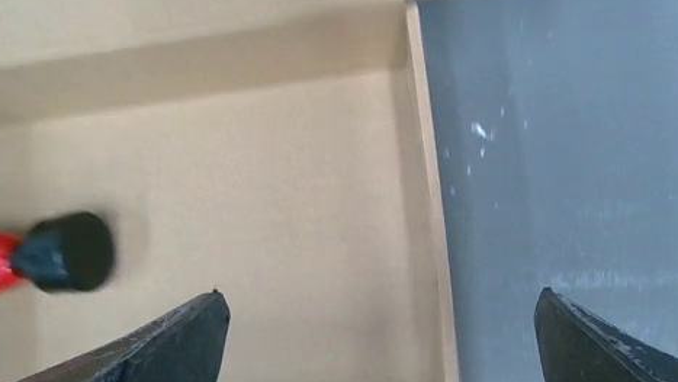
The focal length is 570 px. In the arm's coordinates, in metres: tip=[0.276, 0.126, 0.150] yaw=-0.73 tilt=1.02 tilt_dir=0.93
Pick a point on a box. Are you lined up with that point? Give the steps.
Box: pixel (180, 55)
Going straight down, the gripper lands at: (422, 305)
Offset right in the image ≈ -0.108 m
Offset up in the image ≈ 0.115 m
Image right, in the arm's axes = (cos(yaw), sin(yaw)) = (cos(-0.73), sin(-0.73)) = (0.745, -0.667)
Image up, in the arm's axes = (-sin(yaw), cos(yaw)) = (0.667, 0.745)
Move = offset right × image right + offset up × image up = -0.108 × (0.745, -0.667) + 0.115 × (0.667, 0.745) = (-0.004, 0.158) m
New position = tip + move = (0.276, 0.126) + (-0.004, 0.158) = (0.272, 0.284) m
Length of the move = √((-0.004)² + 0.158²) = 0.158 m
Lined up (within 0.02 m)? 0.158 ≥ 0.02, so no
